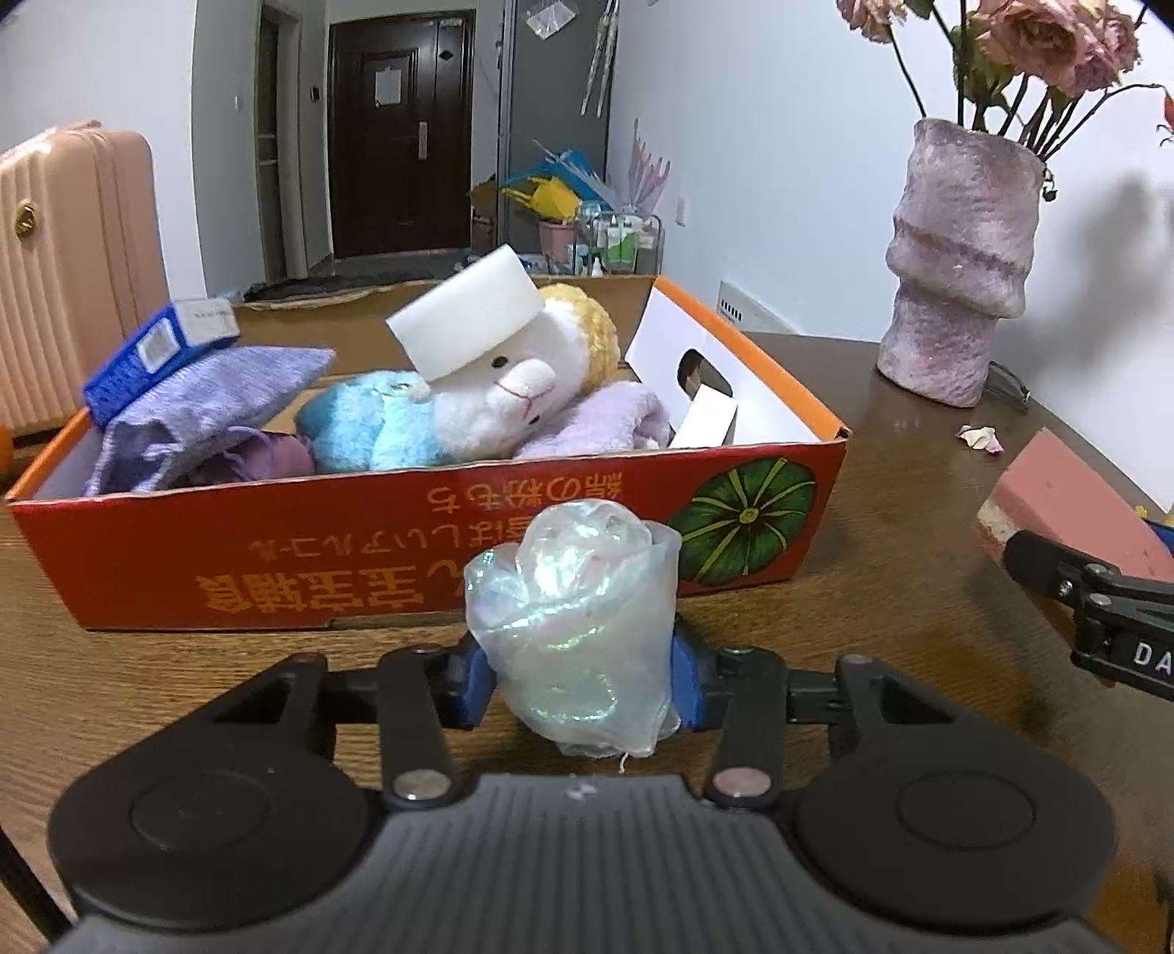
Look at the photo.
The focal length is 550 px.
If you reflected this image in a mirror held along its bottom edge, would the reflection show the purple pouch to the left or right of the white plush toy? left
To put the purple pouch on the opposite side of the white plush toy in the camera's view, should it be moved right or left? right
